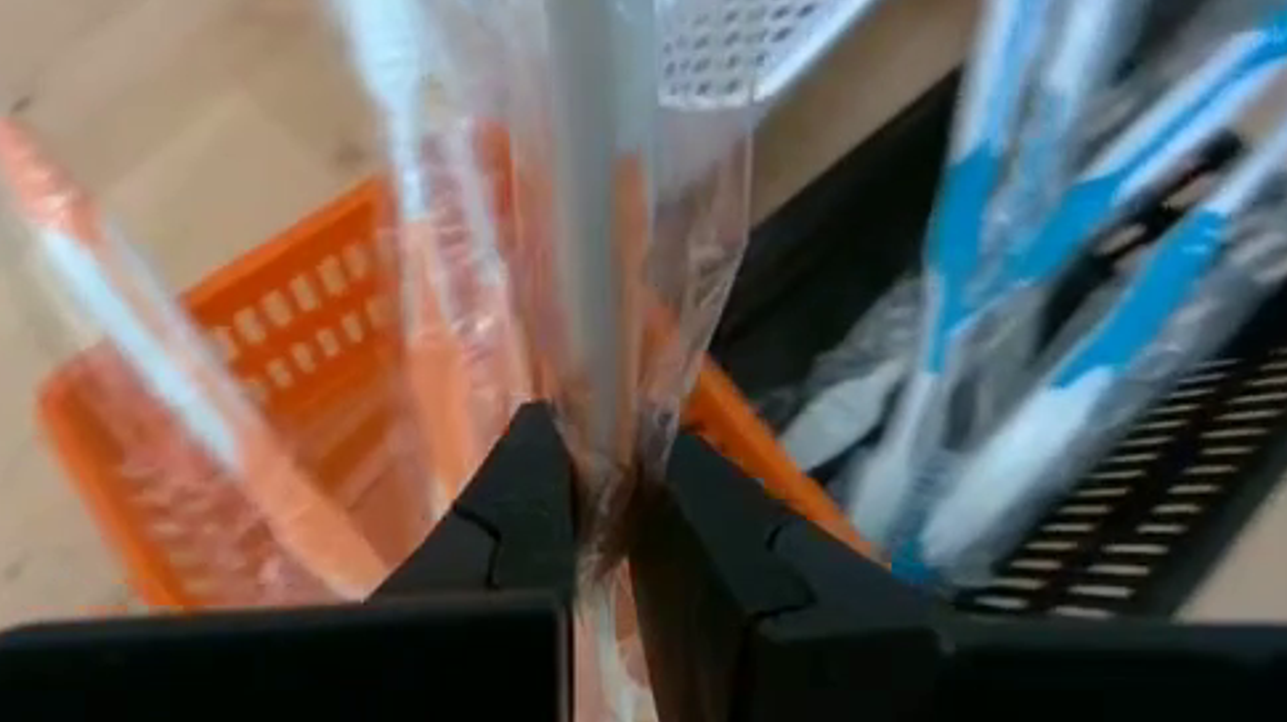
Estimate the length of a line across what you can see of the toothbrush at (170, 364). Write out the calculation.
Actual size ≈ 1.3 cm
Edge pixels: (146, 385), (201, 339)
Size in pixels = √((201 - 146)² + (385 - 339)²) = 72 px
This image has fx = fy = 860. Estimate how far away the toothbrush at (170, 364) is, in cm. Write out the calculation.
Depth = focal length · actual size / size in pixels = 860 · 1.3 / 72 = 15.5 cm
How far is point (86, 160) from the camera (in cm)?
24.5
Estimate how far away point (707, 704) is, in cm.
6.8
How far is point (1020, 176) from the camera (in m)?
0.208
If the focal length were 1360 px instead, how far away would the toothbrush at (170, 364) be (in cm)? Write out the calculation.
Depth = focal length · actual size / size in pixels = 1360 · 1.3 / 72 = 24.6 cm
